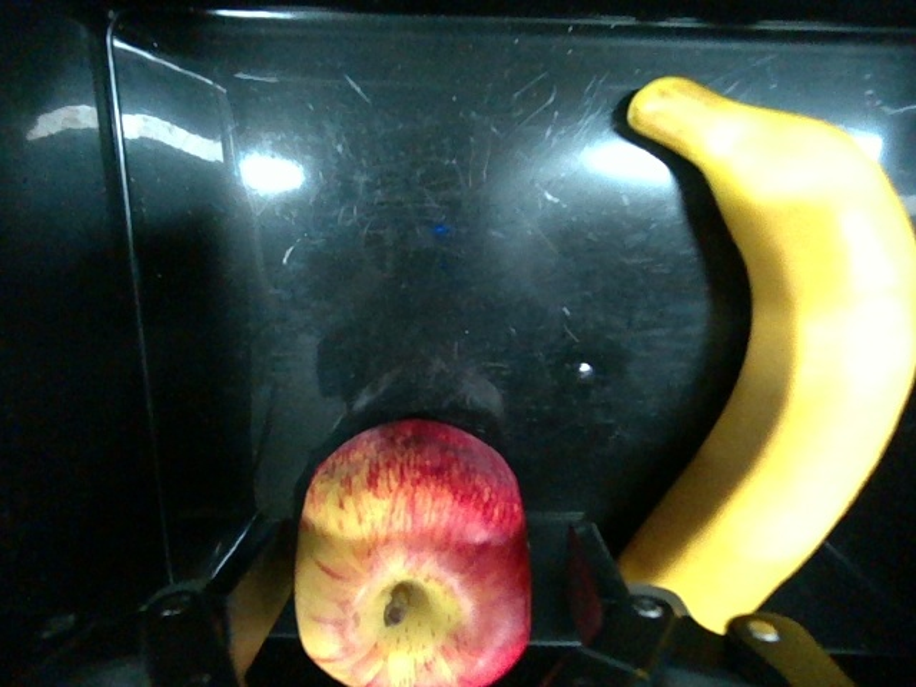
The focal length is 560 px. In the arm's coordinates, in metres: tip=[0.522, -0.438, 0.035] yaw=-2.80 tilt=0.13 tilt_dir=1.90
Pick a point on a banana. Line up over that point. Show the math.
Banana: at (802, 359)
Going straight down, the gripper lands at: (427, 559)
Offset right in the picture: about 0.104 m
Offset up in the picture: about 0.059 m
Picture right, in the arm's axes = (cos(yaw), sin(yaw)) = (cos(-2.80), sin(-2.80)) = (-0.942, -0.335)
Picture up, in the arm's axes = (-sin(yaw), cos(yaw)) = (0.335, -0.942)
Move = offset right * picture right + offset up * picture up = 0.104 * (-0.942, -0.335) + 0.059 * (0.335, -0.942) = (-0.078, -0.090) m
New position = tip + move = (0.522, -0.438) + (-0.078, -0.090) = (0.444, -0.528) m
Distance to move = sqrt((-0.078)^2 + (-0.090)^2) = 0.119 m
Already lined up (within 0.02 m)? 0.119 >= 0.02, so no
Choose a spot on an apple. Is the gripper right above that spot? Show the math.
Apple: at (412, 550)
Going straight down, the gripper lands at: (427, 559)
Offset right in the picture: about 0.000 m
Offset up in the picture: about 0.024 m
Picture right, in the arm's axes = (cos(yaw), sin(yaw)) = (cos(-2.80), sin(-2.80)) = (-0.942, -0.335)
Picture up, in the arm's axes = (-sin(yaw), cos(yaw)) = (0.335, -0.942)
Move = offset right * picture right + offset up * picture up = 0.000 * (-0.942, -0.335) + 0.024 * (0.335, -0.942) = (0.008, -0.023) m
New position = tip + move = (0.522, -0.438) + (0.008, -0.023) = (0.530, -0.461) m
Distance to move = sqrt(0.008^2 + (-0.023)^2) = 0.024 m
Lined up (within 0.02 m)? 0.024 >= 0.02, so no
